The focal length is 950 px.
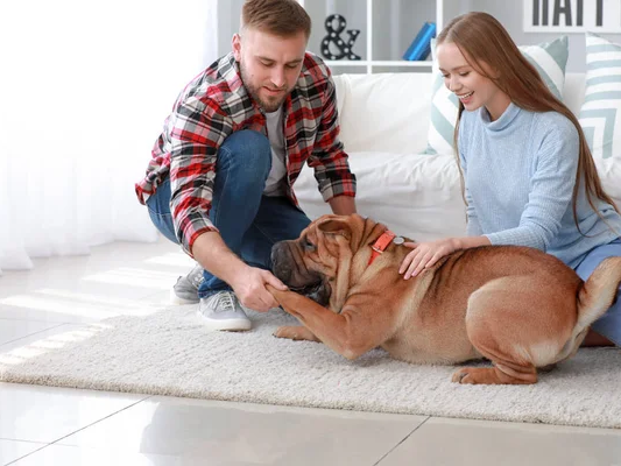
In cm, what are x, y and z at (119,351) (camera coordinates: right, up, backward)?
(-46, -28, -229)

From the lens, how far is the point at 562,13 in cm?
495

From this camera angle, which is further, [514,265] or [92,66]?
[92,66]

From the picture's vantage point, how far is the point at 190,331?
2493 millimetres

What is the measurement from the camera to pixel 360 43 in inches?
200

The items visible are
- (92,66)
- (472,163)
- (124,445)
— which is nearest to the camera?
(124,445)

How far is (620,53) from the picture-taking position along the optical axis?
3.22 metres

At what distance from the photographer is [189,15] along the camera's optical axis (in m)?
4.73

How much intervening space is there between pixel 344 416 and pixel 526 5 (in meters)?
3.67

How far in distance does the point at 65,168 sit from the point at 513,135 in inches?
90.1

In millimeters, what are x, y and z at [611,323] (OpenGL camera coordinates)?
(661, -199, -2080)

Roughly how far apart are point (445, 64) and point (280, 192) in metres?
0.75

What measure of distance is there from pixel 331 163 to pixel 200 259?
67cm

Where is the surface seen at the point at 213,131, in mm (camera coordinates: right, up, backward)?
(-249, 262, -2444)

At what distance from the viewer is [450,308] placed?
81.2 inches

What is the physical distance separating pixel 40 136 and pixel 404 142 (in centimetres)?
150

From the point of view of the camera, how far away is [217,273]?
7.13 ft

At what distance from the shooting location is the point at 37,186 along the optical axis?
3836mm

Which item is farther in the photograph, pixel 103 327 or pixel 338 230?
pixel 103 327

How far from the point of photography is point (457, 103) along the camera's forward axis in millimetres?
3226

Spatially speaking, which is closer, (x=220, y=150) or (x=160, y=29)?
(x=220, y=150)

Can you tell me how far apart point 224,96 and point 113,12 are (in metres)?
2.10

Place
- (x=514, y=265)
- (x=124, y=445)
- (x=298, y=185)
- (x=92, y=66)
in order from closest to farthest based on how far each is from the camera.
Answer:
(x=124, y=445) < (x=514, y=265) < (x=298, y=185) < (x=92, y=66)
